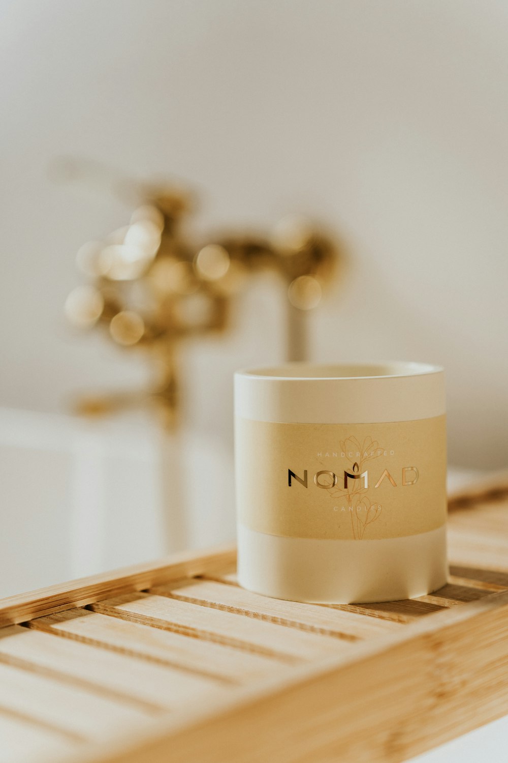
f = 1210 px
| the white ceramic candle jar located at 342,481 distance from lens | 45.0 centimetres. |
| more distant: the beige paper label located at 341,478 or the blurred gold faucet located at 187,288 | The blurred gold faucet. |
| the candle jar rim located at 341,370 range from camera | 52.5 centimetres. |
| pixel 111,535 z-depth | 101.7 centimetres. |
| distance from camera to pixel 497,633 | 42.1 centimetres. |
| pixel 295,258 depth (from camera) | 88.3 centimetres. |
